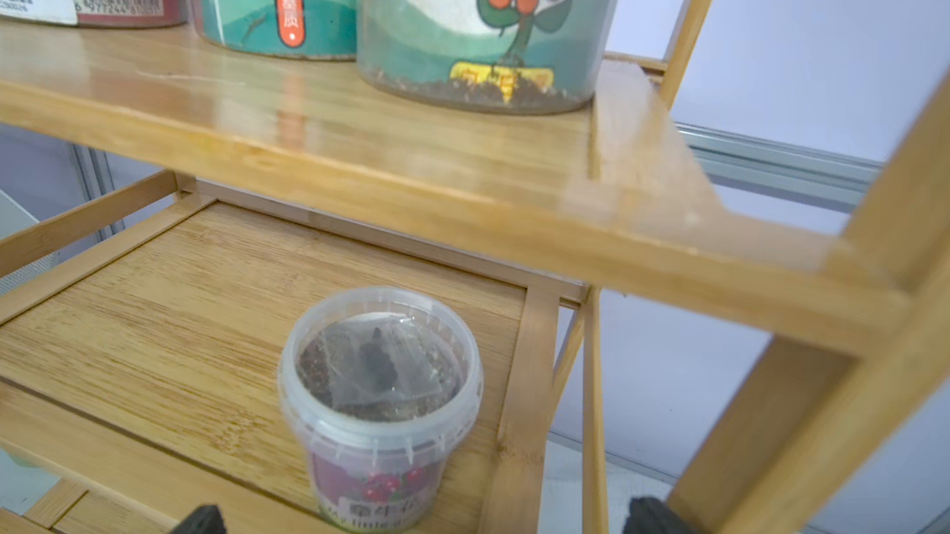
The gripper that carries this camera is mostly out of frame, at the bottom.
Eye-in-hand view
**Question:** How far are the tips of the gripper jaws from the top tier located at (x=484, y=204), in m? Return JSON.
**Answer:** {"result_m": 0.068}

